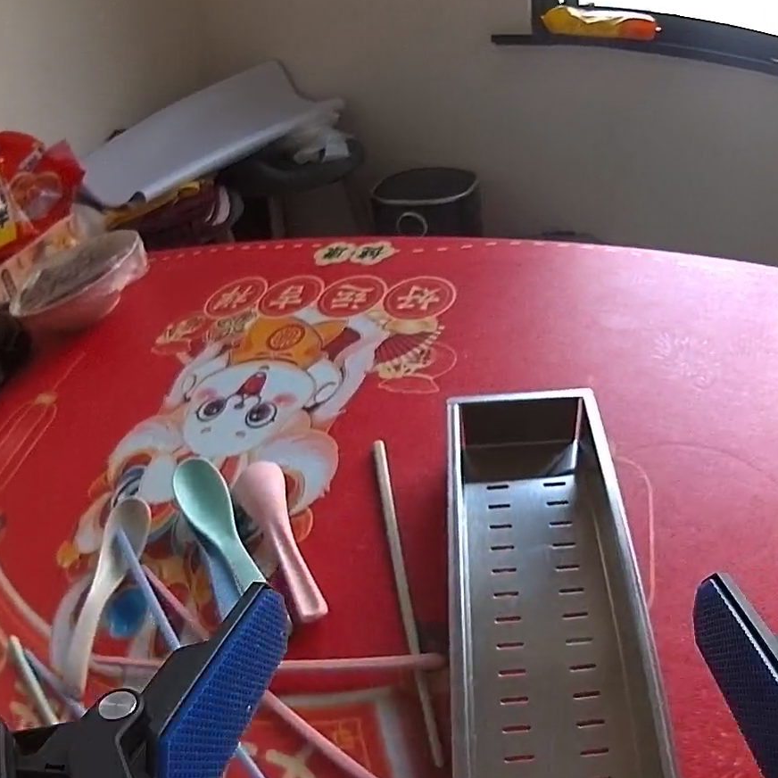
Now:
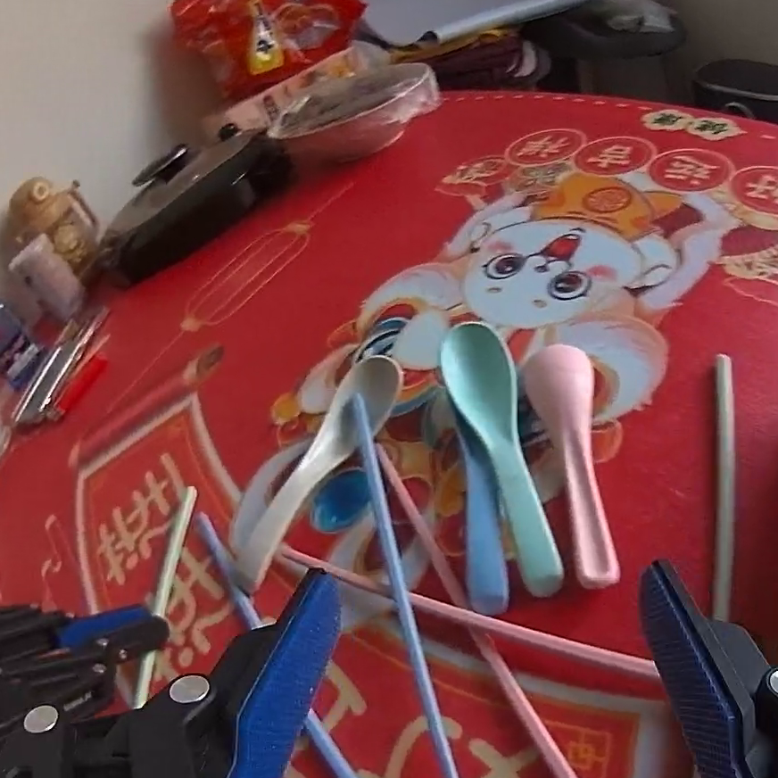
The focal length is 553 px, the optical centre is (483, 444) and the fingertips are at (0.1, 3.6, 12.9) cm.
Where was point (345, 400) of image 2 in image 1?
[111, 536]
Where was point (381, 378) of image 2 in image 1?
[134, 515]
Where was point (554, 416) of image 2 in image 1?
[261, 515]
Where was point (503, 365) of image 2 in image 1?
[219, 486]
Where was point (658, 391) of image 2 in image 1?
[334, 479]
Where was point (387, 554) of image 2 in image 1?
[169, 640]
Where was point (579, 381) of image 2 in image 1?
[275, 486]
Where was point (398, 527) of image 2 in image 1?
[172, 620]
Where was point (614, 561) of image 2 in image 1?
[322, 601]
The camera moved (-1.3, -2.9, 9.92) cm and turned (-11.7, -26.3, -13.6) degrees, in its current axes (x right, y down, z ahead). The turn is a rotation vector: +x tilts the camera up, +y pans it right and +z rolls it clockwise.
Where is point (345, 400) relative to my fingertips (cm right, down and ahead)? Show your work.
Match in image 1: (111, 536)
Lens distortion: too large to triangulate
Depth by eye ~ 30.6 cm
Right of the camera ~ -7.8 cm
Down from the camera ~ -2.5 cm
Offset = (right, down, depth) - fingertips = (-7.8, -2.5, 30.6) - (0.1, 3.6, 12.9) = (-7.9, -6.1, 17.7) cm
Is that point where the fingertips would close? no
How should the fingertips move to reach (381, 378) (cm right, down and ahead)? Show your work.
Match in image 1: (134, 515)
Lens distortion: too large to triangulate
Depth by eye ~ 30.4 cm
Right of the camera = (x - centre x) * depth / focal length = (381 - 483) * 30.4 / 553 = -5.6 cm
Down from the camera = (y - centre y) * depth / focal length = (378 - 444) * 30.4 / 553 = -3.6 cm
Offset = (right, down, depth) - fingertips = (-5.6, -3.6, 30.4) - (0.1, 3.6, 12.9) = (-5.7, -7.2, 17.5) cm
Is that point where the fingertips would close? no
